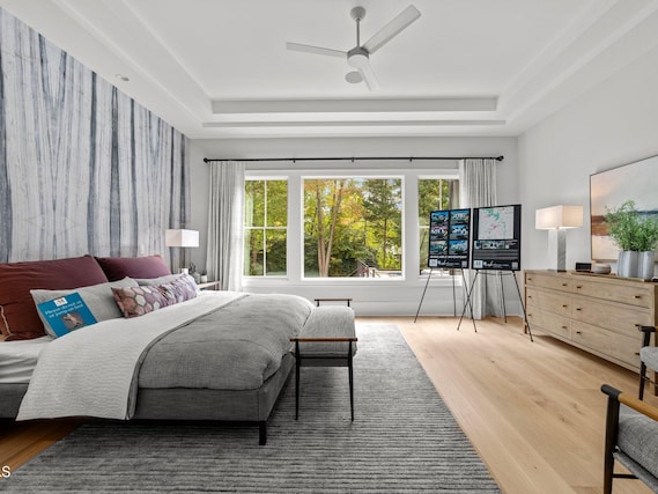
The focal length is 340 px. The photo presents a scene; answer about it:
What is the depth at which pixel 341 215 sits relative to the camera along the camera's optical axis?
5574mm

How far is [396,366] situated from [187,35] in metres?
3.56

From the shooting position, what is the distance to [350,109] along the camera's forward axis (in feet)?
14.3

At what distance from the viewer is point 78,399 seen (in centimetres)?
183

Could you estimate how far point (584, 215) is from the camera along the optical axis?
3772 mm

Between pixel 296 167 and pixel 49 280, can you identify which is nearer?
pixel 49 280

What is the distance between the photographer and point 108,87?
3.57 m

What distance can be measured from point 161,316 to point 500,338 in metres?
3.55

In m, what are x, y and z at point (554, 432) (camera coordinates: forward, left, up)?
(1.92, -1.31, -1.07)

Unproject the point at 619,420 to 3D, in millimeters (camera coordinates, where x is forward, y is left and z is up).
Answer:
(1218, -1075, -642)

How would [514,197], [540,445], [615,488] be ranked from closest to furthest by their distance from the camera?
[615,488] < [540,445] < [514,197]

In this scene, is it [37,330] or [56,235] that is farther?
[56,235]

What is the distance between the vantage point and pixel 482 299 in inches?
194

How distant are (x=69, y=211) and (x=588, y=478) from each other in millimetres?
4072

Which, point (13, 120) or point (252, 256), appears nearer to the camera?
point (13, 120)

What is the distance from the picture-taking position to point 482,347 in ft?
11.7

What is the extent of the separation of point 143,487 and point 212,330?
2.67 ft

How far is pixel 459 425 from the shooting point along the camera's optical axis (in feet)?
6.61

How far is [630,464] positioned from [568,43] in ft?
11.2

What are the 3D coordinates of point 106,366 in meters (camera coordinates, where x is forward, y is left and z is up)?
(1.86, 1.17, -0.63)

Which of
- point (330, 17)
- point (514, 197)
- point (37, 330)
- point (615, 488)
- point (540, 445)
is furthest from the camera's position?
point (514, 197)

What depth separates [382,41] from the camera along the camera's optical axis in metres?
2.58

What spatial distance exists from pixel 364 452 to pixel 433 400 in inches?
30.9
